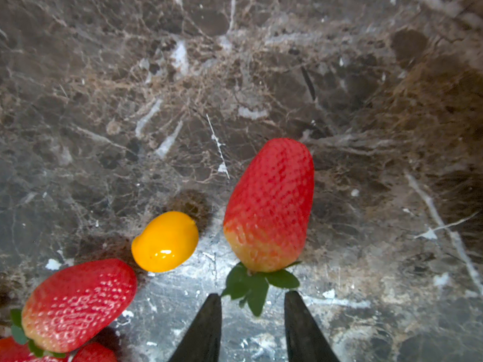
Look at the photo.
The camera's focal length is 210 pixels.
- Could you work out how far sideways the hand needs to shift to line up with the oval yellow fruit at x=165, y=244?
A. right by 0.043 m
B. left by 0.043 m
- B.
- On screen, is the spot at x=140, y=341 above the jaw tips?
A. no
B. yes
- A.
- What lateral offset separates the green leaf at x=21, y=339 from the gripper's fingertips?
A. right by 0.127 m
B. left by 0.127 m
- B.
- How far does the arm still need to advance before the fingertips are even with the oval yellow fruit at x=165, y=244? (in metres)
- 0.020 m
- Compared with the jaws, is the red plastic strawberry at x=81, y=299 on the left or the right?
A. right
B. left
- B.
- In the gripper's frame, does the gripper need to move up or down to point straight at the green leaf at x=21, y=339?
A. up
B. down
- B.
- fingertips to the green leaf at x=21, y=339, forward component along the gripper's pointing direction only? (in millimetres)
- 6 mm
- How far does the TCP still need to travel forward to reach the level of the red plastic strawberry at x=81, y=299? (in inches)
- 0.5 in
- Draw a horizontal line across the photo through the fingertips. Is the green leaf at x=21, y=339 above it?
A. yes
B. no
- B.
